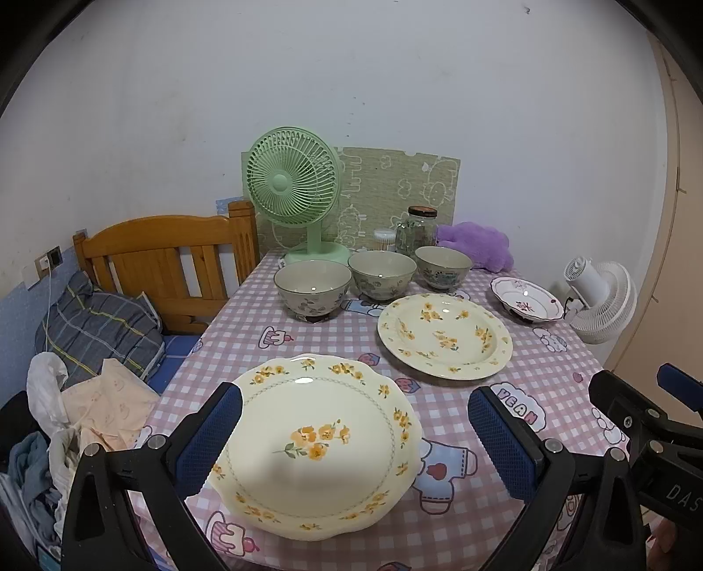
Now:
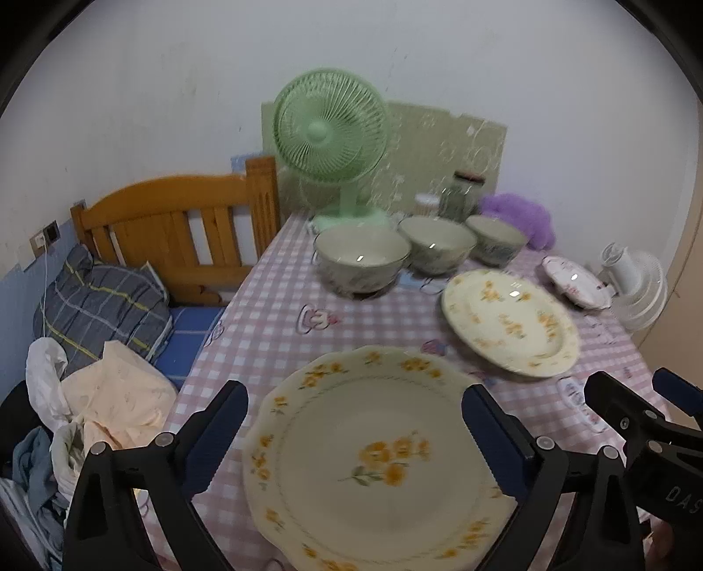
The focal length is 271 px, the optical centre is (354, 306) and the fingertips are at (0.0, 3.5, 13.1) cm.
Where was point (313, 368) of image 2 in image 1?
[261, 369]
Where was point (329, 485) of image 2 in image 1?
[264, 455]
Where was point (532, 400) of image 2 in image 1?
[457, 402]
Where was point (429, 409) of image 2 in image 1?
[352, 403]
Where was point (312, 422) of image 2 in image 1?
[258, 409]
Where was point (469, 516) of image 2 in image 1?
[376, 489]
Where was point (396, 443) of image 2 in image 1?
[322, 428]
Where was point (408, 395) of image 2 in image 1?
[336, 392]
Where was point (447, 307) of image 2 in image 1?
[380, 325]
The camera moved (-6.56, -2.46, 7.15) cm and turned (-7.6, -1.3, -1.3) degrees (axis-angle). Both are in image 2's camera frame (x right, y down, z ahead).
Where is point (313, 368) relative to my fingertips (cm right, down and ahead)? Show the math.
In image 1: (261, 369)
Lens distortion: too large to triangulate
Depth ≈ 23.3 cm
Right of the camera ≈ -3.7 cm
Down from the camera ≈ 5.4 cm
Offset = (right, down, depth) − fingertips = (-3.7, 5.4, 23.3) − (0.0, 3.5, 13.1) = (-3.7, 1.9, 10.2) cm
Would the fingertips close on that exact spot? no
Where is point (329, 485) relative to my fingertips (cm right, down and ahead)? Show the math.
In image 1: (264, 455)
Lens distortion: significant, but it mostly cancels in the depth
Corrected for the turn = (264, 455) rotated by (7.6, 1.3, 1.3) degrees = (273, 408)
Parallax in y = 408 − 485 = -77 px
Pixels from centre = 408 − 306 = 102 px
Depth = (focal length × move down − pixels from centre × move ahead) ÷ parallax = (271 × (-2.46) − 102 × 7.15) ÷ (-77) = (-666.66 − 729.3) ÷ (-77) = -1395.96 ÷ (-77) = 18.1 cm
Right of the camera ≈ -2.0 cm
Down from the camera ≈ 14.2 cm
Offset = (right, down, depth) − fingertips = (-2.0, 14.2, 18.1) − (0.0, 3.5, 13.1) = (-2.0, 10.7, 5.0) cm
Would the fingertips close on that exact spot? no
